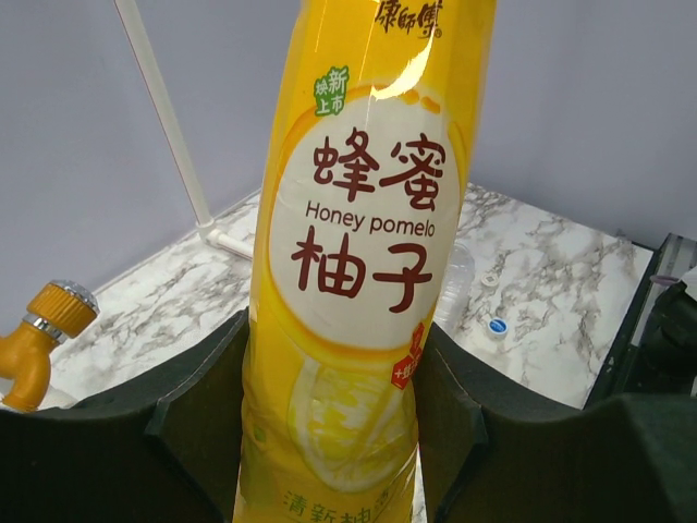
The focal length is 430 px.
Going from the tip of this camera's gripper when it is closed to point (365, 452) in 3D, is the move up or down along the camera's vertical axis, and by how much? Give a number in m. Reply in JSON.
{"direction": "down", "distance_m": 0.027}

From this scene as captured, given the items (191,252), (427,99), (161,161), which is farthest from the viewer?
(191,252)

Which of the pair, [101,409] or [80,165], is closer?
[101,409]

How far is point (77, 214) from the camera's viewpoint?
2.149 feet

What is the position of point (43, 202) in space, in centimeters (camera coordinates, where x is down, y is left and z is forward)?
(-9.3, 44.5, 60.7)

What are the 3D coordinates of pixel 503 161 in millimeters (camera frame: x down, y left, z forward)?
(-223, -322, 905)

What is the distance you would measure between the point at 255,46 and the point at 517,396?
2.783 ft

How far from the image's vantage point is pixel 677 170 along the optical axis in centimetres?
71.4

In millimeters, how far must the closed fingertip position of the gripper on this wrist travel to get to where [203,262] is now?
671

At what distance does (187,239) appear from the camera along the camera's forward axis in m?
0.813

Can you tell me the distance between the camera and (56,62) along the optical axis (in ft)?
1.810

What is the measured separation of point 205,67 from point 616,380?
79.2cm

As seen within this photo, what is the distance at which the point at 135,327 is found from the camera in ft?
2.182

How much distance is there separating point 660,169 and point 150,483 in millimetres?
893

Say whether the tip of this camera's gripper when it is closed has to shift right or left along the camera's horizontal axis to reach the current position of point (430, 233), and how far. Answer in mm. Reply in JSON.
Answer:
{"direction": "right", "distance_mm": 24}

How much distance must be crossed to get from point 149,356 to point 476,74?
0.646 m

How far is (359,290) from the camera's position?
95 millimetres

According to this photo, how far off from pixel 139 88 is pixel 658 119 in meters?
0.829

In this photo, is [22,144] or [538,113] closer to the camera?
[22,144]

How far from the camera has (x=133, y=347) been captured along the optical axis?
638mm

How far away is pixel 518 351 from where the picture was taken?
617 millimetres

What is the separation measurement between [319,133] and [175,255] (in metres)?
0.757

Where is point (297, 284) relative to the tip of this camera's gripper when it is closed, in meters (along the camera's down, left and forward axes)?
(-0.015, 0.006, -0.051)

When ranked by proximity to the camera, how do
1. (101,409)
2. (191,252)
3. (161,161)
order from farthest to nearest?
(191,252) > (161,161) > (101,409)

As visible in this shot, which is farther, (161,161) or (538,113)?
(538,113)

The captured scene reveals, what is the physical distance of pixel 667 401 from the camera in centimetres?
3.4

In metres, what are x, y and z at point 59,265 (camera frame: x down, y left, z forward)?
(-0.002, 0.461, 0.665)
